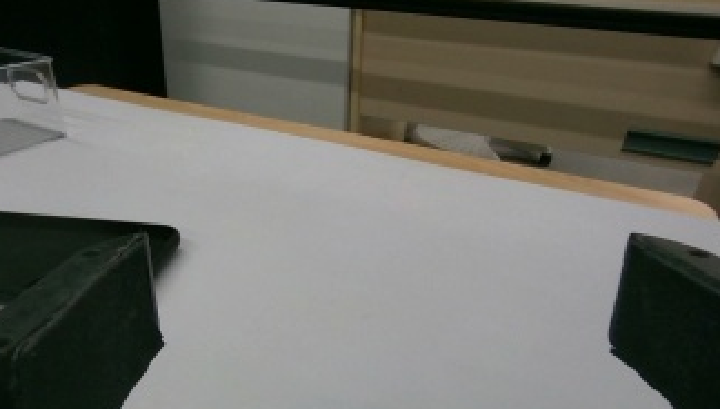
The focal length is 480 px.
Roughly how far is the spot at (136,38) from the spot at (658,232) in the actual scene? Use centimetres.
Just about 162 centimetres.

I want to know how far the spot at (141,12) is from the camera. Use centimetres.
Roughly 154 centimetres.

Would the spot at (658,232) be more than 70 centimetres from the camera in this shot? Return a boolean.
false

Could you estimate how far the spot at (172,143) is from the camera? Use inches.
The camera is 18 inches from the spot at (172,143).

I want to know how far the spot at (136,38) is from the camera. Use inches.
Close to 61 inches.

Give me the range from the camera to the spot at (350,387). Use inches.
Around 8 inches.

